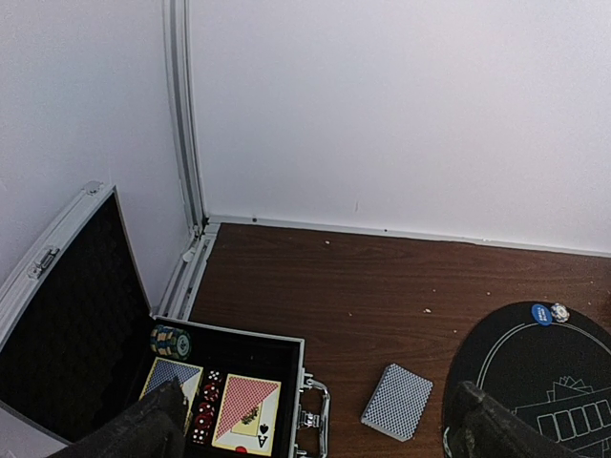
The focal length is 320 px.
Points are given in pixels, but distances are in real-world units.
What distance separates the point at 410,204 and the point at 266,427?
1.522 feet

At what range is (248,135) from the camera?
523mm

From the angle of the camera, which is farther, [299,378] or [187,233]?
[187,233]

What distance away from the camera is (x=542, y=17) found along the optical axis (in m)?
0.347

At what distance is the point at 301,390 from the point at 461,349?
0.811 ft

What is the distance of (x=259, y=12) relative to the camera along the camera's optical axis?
1.289ft

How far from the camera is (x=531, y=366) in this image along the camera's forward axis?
395 millimetres

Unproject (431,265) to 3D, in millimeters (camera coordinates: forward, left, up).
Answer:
(556, -215, -50)

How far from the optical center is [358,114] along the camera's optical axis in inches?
19.46

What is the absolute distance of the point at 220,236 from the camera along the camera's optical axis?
22.40 inches

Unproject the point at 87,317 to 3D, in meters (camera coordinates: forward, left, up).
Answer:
(0.248, 0.215, -0.075)

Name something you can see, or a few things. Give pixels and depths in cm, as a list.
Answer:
- grey-blue card deck (398, 402): 34.5 cm
- open case (287, 356): 37.7 cm

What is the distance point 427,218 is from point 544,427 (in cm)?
43.9

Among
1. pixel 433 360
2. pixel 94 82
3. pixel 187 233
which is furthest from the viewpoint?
pixel 187 233

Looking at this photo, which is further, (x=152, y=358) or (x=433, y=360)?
(x=433, y=360)

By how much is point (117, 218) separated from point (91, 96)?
0.138 m

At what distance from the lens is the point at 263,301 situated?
0.468m

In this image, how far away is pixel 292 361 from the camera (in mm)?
370
